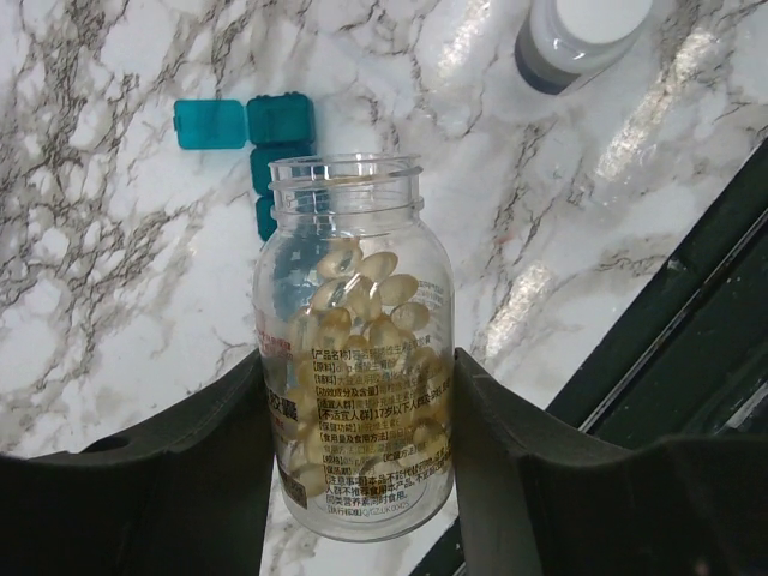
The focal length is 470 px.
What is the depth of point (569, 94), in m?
0.276
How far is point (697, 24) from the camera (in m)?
0.260
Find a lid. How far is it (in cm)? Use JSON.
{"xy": [591, 21], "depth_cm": 19.0}
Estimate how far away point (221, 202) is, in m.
0.317
